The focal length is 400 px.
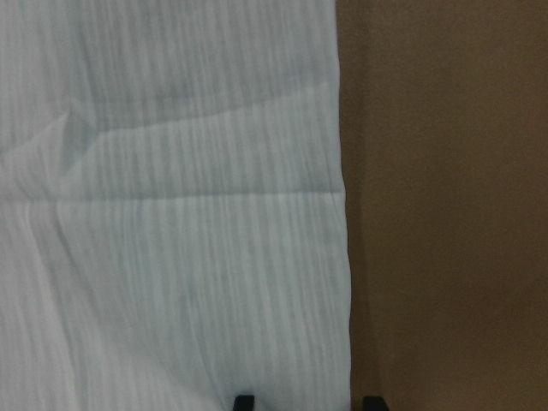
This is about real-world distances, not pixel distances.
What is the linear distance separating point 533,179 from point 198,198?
0.13 meters

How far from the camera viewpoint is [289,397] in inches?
6.08

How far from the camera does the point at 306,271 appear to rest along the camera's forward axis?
0.15m

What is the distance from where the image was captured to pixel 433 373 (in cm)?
15.5

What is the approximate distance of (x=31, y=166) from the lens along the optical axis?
15.1cm

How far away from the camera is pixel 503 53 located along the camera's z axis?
0.493ft

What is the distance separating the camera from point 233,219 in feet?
0.50

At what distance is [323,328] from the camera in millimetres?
154

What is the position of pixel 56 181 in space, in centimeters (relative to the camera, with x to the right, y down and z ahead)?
(-8.4, -0.9, 15.2)

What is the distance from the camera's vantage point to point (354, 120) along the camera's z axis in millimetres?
153

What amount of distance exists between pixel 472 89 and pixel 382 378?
0.386 feet

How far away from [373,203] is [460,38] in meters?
0.07

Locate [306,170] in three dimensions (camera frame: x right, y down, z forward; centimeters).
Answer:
(1.2, -1.3, 15.3)

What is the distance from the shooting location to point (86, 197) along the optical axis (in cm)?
15.2

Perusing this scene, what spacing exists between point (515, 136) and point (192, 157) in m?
0.12

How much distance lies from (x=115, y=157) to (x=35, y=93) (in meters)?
0.04

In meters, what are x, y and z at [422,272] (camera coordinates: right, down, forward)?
(0.057, 0.027, 0.154)

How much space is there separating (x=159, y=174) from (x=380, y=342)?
0.11 metres
